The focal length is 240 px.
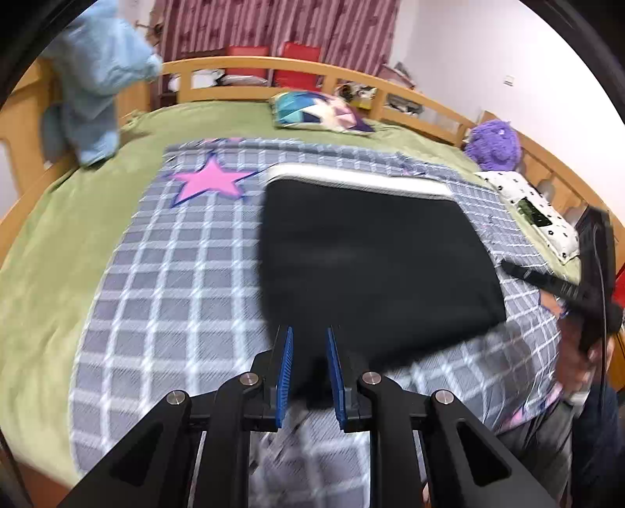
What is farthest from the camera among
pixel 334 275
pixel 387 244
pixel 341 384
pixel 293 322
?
pixel 387 244

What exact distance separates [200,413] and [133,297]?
20.1 cm

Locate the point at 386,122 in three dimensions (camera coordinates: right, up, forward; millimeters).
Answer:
(411, 795, 1052)

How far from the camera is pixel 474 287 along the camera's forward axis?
0.812 ft

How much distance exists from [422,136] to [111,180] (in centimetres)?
148.0

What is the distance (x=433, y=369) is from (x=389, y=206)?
0.200 meters

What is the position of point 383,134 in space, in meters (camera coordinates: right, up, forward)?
(0.323, 0.595, 0.884)

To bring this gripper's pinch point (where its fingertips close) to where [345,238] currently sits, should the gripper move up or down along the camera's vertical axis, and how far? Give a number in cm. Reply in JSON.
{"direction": "up", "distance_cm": 6.9}

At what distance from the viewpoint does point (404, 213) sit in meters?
0.288

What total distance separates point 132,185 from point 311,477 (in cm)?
50.8

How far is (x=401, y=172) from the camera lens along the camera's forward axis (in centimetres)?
52.8

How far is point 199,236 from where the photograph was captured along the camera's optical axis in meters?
0.278

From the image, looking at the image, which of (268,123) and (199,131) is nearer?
(199,131)

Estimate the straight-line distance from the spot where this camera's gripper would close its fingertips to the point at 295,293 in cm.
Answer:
7.2

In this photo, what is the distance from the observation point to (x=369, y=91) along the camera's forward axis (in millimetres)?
1566

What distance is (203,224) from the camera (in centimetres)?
29.4

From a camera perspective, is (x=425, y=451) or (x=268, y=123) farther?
(x=268, y=123)

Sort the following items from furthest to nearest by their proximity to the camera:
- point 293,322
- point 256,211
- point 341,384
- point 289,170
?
point 256,211 > point 289,170 > point 293,322 > point 341,384

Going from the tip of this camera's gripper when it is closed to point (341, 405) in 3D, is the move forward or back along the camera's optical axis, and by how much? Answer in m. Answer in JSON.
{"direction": "back", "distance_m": 0.061}

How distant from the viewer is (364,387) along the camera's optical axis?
73 millimetres

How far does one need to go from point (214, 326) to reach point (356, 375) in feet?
0.512

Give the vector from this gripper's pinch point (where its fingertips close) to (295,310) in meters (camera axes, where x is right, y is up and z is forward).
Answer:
(-0.010, 0.004, 0.059)

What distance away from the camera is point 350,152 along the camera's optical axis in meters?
0.500

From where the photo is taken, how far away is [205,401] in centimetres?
6.7

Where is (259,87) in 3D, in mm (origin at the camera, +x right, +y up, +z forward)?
(-217, 807, 813)

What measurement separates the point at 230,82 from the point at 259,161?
5.201ft

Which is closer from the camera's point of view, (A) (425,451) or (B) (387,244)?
(A) (425,451)
